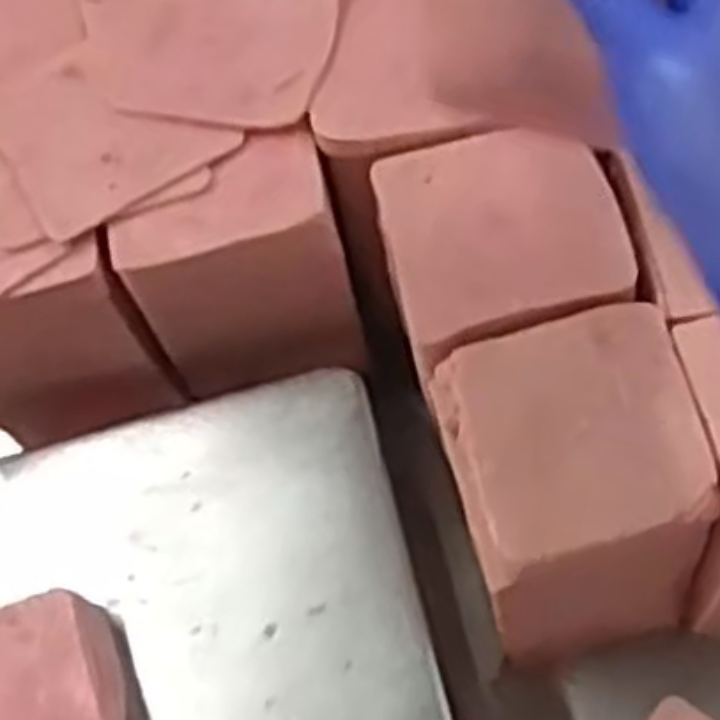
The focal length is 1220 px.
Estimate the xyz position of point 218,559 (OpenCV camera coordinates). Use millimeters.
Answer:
(-56, 81, 507)

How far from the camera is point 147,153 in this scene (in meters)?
0.507

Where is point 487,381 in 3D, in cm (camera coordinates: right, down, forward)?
(4.8, 0.8, 45.3)

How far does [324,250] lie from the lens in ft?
1.659

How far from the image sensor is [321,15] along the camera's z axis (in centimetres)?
52.5

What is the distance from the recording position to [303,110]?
1.650 feet

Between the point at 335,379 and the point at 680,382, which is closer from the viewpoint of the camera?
the point at 680,382

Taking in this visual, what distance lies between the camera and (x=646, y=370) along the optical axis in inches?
17.39

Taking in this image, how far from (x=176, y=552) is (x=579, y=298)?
19.4cm

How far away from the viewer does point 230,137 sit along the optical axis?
19.96 inches

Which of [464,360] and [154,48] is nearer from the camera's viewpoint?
[464,360]

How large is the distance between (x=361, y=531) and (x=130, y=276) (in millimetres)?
138

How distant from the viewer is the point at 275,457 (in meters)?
0.523

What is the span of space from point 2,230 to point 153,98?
0.082 meters

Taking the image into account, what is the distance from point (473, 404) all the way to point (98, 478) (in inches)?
6.84

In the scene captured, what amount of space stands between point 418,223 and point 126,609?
0.629 ft

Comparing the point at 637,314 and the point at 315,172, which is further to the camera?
the point at 315,172

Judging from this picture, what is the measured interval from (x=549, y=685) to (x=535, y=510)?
185 mm

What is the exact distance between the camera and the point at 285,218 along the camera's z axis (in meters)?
0.490

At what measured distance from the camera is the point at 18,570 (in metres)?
0.516

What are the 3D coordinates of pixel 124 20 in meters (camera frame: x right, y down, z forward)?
(-0.103, -0.150, 0.547)
